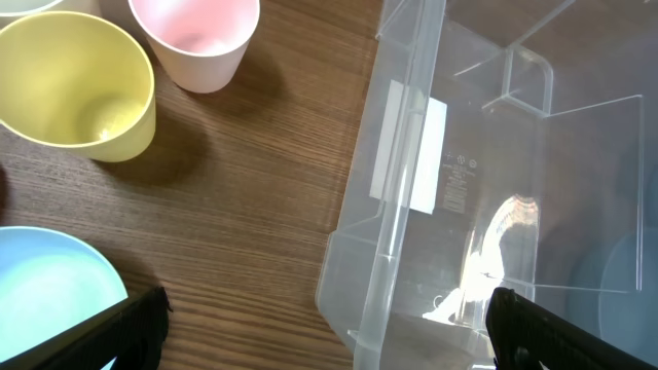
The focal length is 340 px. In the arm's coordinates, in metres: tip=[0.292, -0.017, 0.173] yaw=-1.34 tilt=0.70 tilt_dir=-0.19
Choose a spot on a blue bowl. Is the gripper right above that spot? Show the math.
Blue bowl: pixel (60, 281)
Where the gripper would land: (252, 264)
Offset right in the picture ≈ -0.129 m
Offset up in the picture ≈ -0.010 m
Picture right, in the arm's axes = (cos(yaw), sin(yaw)) = (cos(-1.34), sin(-1.34)) = (0.229, -0.973)
Picture up, in the arm's axes = (-sin(yaw), cos(yaw)) = (0.973, 0.229)
Move = offset right × picture right + offset up × picture up = -0.129 × (0.229, -0.973) + (-0.010) × (0.973, 0.229) = (-0.039, 0.123) m
Goal = tip + move = (0.292, -0.017) + (-0.039, 0.123) = (0.253, 0.106) m
Length of the move = √((-0.039)² + 0.123²) = 0.129 m
Lined up (within 0.02 m)? 0.129 ≥ 0.02, so no
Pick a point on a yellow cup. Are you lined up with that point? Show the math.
Yellow cup: pixel (76, 71)
Where the gripper would land: (252, 264)
Offset right in the picture ≈ -0.123 m
Offset up in the picture ≈ 0.125 m
Picture right, in the arm's axes = (cos(yaw), sin(yaw)) = (cos(-1.34), sin(-1.34)) = (0.229, -0.973)
Picture up, in the arm's axes = (-sin(yaw), cos(yaw)) = (0.973, 0.229)
Move = offset right × picture right + offset up × picture up = -0.123 × (0.229, -0.973) + 0.125 × (0.973, 0.229) = (0.093, 0.148) m
Goal = tip + move = (0.292, -0.017) + (0.093, 0.148) = (0.385, 0.131) m
Length of the move = √(0.093² + 0.148²) = 0.175 m
Lined up (within 0.02 m)? 0.175 ≥ 0.02, so no
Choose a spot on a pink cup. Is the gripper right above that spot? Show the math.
Pink cup: pixel (199, 30)
Where the gripper would land: (252, 264)
Offset right in the picture ≈ -0.053 m
Offset up in the picture ≈ 0.191 m
Picture right, in the arm's axes = (cos(yaw), sin(yaw)) = (cos(-1.34), sin(-1.34)) = (0.229, -0.973)
Picture up, in the arm's axes = (-sin(yaw), cos(yaw)) = (0.973, 0.229)
Move = offset right × picture right + offset up × picture up = -0.053 × (0.229, -0.973) + 0.191 × (0.973, 0.229) = (0.174, 0.095) m
Goal = tip + move = (0.292, -0.017) + (0.174, 0.095) = (0.466, 0.078) m
Length of the move = √(0.174² + 0.095²) = 0.198 m
Lined up (within 0.02 m)? 0.198 ≥ 0.02, so no
